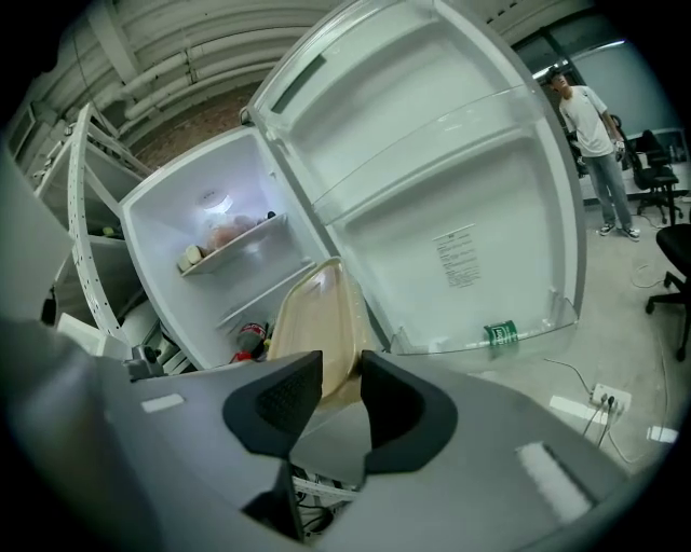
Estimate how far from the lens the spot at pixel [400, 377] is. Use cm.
6.8 cm
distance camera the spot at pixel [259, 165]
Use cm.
44.8 cm
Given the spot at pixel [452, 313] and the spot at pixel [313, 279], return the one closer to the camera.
the spot at pixel [313, 279]
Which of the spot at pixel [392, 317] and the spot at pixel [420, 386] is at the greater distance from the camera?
the spot at pixel [392, 317]
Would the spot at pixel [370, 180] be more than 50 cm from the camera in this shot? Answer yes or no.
no
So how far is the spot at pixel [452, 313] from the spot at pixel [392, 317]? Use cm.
12.9 cm
